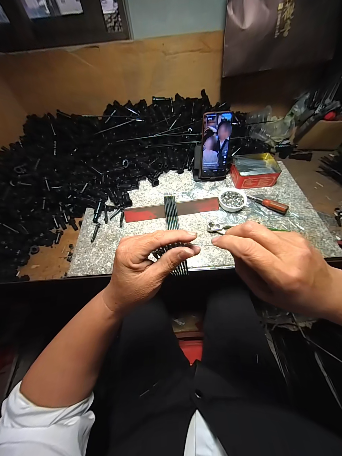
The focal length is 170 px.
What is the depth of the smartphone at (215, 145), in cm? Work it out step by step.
Opposite edges: (218, 112), (213, 179)
Real size parallel to the image plane: about 18.9 cm
Apparent size = sqrt((218 - 213)^2 + (179 - 112)^2) = 67 px
Depth = focal length * real size / apparent size = 170 * 18.9 / 67 = 48.0 cm
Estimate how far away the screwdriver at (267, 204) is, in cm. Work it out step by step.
Opposite edges: (246, 196), (287, 211)
Real size parallel to the image plane: about 11.7 cm
Apparent size = sqrt((287 - 246)^2 + (211 - 196)^2) = 44 px
Depth = focal length * real size / apparent size = 170 * 11.7 / 44 = 45.2 cm
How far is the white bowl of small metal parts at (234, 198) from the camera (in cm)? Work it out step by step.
Opposite edges: (218, 199), (247, 199)
Real size parallel to the image plane: about 8.0 cm
Apparent size = 247 - 218 = 29 px
Depth = focal length * real size / apparent size = 170 * 8.0 / 29 = 46.9 cm
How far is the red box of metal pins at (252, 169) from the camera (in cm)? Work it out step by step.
Opposite edges: (230, 173), (281, 169)
Real size parallel to the image plane: about 15.7 cm
Apparent size = sqrt((281 - 230)^2 + (173 - 169)^2) = 51 px
Depth = focal length * real size / apparent size = 170 * 15.7 / 51 = 52.3 cm
